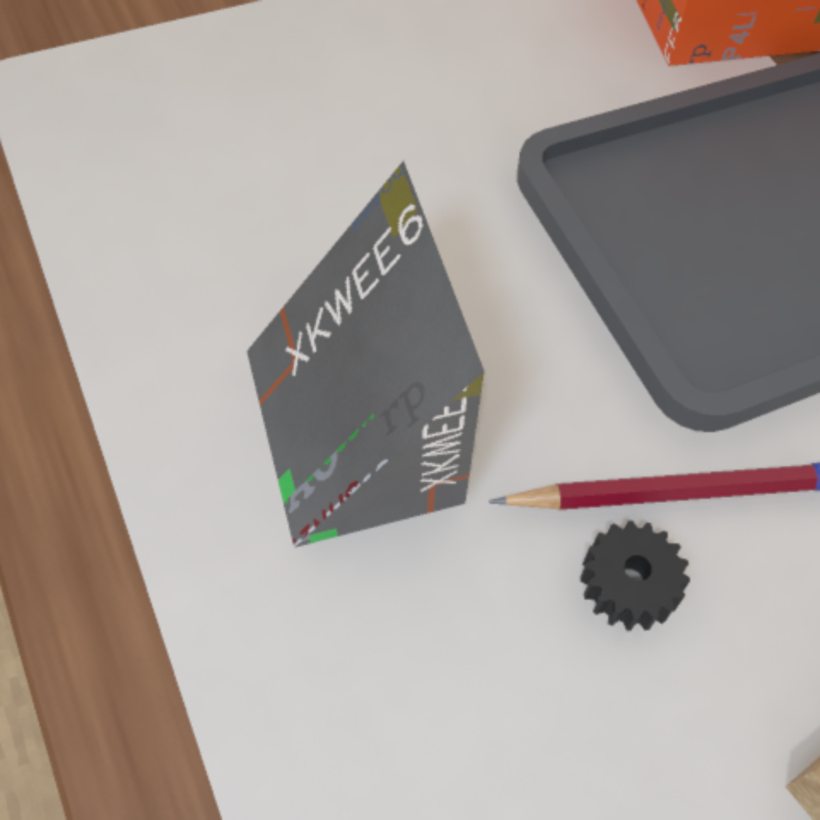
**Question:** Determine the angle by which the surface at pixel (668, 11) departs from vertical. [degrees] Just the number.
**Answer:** 0

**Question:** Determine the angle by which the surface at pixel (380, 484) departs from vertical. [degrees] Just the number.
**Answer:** 0

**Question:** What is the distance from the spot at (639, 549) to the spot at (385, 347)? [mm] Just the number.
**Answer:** 88

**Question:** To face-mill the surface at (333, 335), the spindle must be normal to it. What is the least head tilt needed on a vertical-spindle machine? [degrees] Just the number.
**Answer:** 54

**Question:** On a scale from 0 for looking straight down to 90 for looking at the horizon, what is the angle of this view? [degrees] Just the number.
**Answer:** 31

